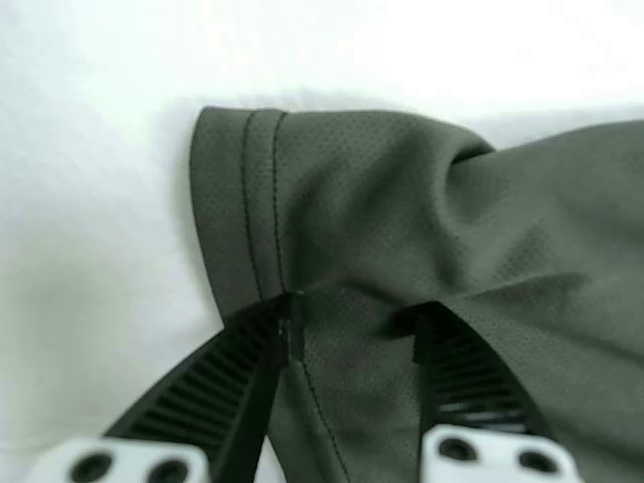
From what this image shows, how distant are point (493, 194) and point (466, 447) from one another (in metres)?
0.064

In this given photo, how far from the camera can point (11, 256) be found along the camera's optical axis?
0.402 feet

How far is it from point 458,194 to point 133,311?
9.5cm

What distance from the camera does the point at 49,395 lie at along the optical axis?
0.450 ft

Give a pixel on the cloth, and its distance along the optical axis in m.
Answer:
(403,201), 0.114 m

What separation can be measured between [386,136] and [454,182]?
22 millimetres

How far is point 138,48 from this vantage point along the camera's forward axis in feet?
0.362

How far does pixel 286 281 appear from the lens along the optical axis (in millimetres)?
127

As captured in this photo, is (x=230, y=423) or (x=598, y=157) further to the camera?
(x=598, y=157)

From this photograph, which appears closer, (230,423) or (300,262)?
(230,423)

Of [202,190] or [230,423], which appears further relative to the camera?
[202,190]

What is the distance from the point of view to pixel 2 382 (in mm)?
133

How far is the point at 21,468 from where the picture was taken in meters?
0.137

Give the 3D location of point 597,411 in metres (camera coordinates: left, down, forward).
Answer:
(-0.090, 0.055, 0.149)

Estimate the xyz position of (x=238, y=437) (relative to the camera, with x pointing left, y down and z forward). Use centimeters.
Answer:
(1.6, 3.7, 8.6)

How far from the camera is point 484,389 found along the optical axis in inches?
3.54

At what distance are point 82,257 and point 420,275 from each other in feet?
0.299

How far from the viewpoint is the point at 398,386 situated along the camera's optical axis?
0.456ft
